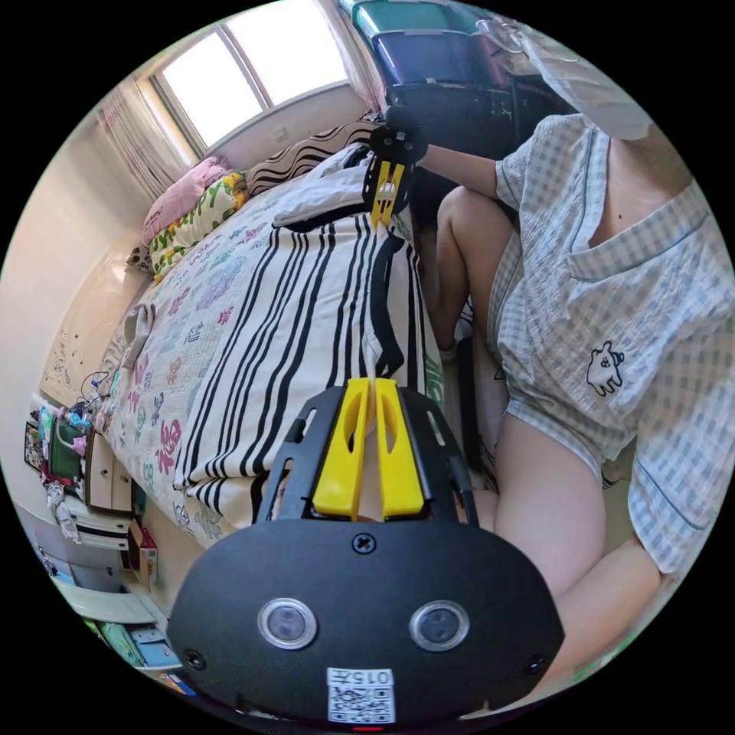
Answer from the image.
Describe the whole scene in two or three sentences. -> A fisheye view shows a bedroom with a bed covered in a floral-patterned spread, with striped fabric laid on top and pillows near a bright window. A person in light blue and white checked clothing and a face mask sits on the right beside the bed, with a black gripper with yellow fingers in the foreground and another farther back. Stacked plastic bins stand near the window, and cluttered furniture is on the left.
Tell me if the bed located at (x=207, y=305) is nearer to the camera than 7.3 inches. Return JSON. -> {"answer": false}
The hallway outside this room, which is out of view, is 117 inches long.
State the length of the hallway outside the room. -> 117 inches
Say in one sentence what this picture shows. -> A person in checked pajamas sits beside a bed, using black grippers with yellow fingers near a black-and-white striped piece of fabric.
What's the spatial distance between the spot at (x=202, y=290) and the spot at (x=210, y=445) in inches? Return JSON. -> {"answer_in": 20.1}
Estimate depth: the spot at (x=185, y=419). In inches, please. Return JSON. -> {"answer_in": 11.9}
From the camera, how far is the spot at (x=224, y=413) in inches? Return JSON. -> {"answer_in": 10.4}
